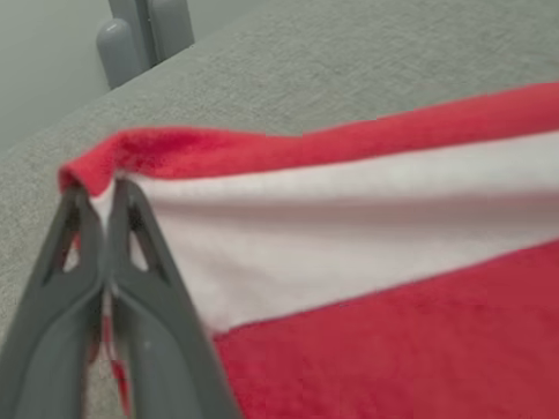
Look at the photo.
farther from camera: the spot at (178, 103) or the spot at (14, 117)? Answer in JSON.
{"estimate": "spot at (14, 117)"}
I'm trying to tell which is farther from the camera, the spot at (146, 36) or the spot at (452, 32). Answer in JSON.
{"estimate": "spot at (146, 36)"}
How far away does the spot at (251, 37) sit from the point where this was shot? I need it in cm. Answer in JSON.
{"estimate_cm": 29.5}
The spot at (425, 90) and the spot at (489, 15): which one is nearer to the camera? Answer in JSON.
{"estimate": "spot at (425, 90)"}
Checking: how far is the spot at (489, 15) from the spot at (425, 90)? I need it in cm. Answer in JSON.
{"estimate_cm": 6.9}
